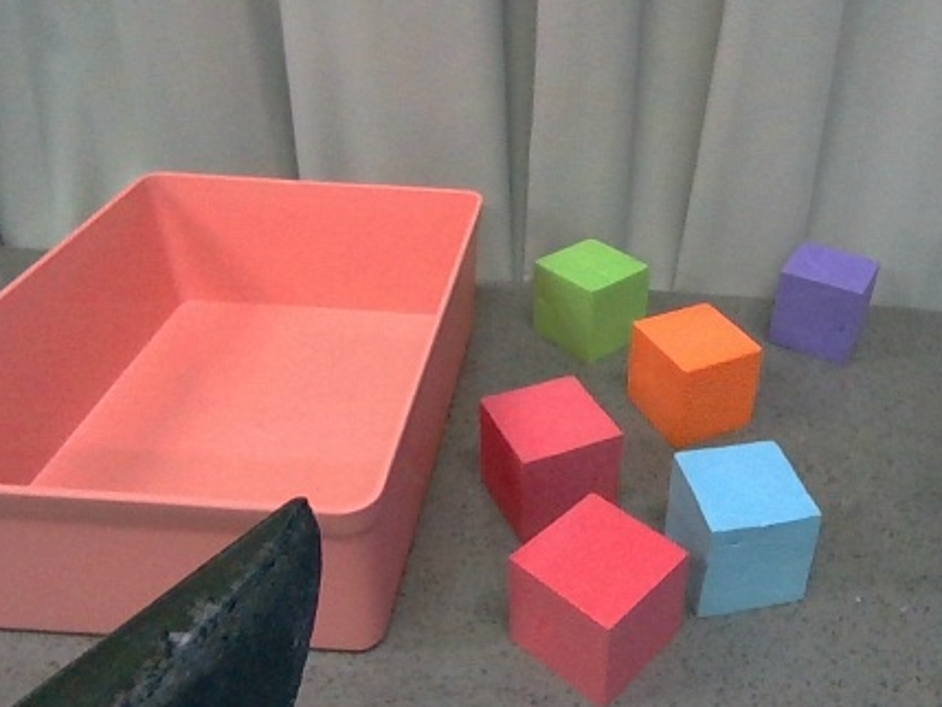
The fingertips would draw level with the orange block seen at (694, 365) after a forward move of 0.383 metres.
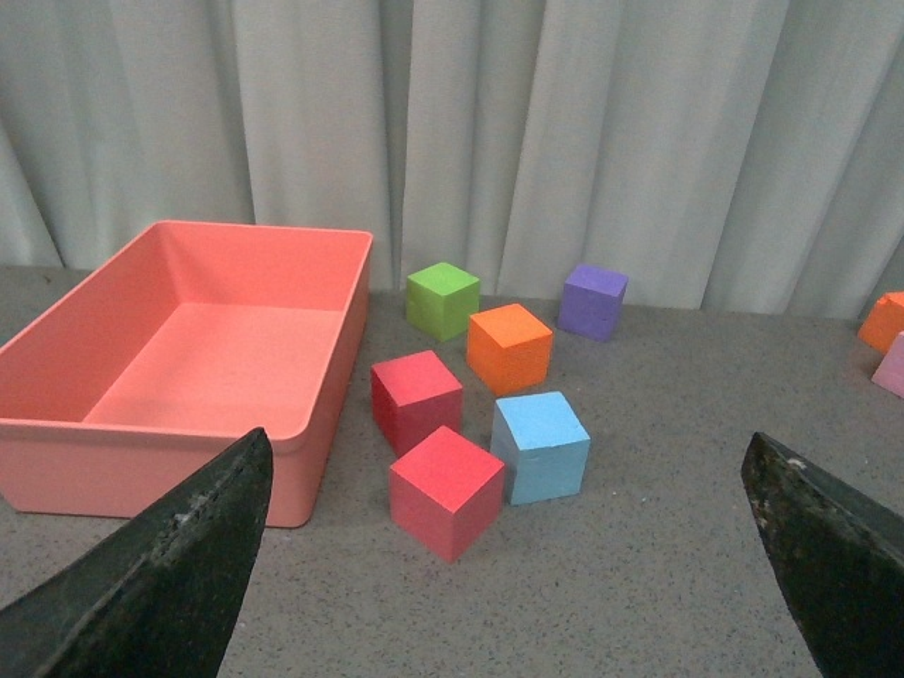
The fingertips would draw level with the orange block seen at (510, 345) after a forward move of 0.381 metres.
